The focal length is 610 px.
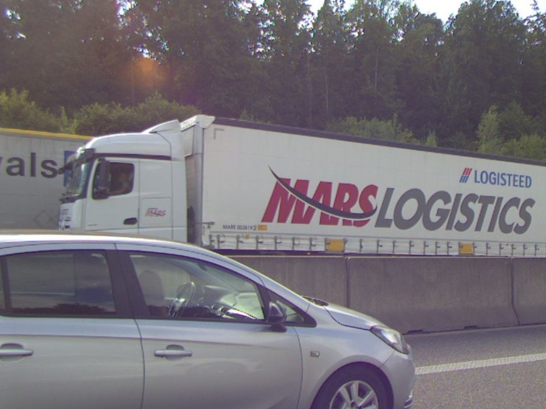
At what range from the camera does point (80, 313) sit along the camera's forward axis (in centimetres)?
346

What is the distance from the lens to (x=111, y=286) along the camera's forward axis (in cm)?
353

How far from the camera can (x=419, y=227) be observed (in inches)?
710

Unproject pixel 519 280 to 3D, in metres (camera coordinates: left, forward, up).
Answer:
(-4.49, 10.79, -1.32)

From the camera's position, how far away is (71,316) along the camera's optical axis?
11.3ft

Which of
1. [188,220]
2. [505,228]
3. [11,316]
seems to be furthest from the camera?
[505,228]

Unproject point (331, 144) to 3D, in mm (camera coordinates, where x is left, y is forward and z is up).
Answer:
(-1622, 16656, 1578)

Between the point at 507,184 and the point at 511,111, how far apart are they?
5572 centimetres

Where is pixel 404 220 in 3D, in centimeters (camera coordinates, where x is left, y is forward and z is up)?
(-390, 1775, -46)

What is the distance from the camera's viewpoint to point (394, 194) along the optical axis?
17599mm

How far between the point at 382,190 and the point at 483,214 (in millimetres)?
4079

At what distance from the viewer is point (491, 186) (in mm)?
19461

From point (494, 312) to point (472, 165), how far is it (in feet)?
31.3

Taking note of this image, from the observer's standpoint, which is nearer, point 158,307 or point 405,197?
point 158,307

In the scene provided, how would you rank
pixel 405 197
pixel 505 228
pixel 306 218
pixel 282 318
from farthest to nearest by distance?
pixel 505 228, pixel 405 197, pixel 306 218, pixel 282 318

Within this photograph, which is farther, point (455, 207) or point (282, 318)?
point (455, 207)

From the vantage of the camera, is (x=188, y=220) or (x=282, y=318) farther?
(x=188, y=220)

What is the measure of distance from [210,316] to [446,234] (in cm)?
1586

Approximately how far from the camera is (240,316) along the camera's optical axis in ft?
12.6

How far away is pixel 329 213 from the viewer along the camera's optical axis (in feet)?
54.4

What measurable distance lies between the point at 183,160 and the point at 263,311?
443 inches

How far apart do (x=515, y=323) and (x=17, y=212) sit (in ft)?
43.7

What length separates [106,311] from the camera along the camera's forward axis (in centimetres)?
352
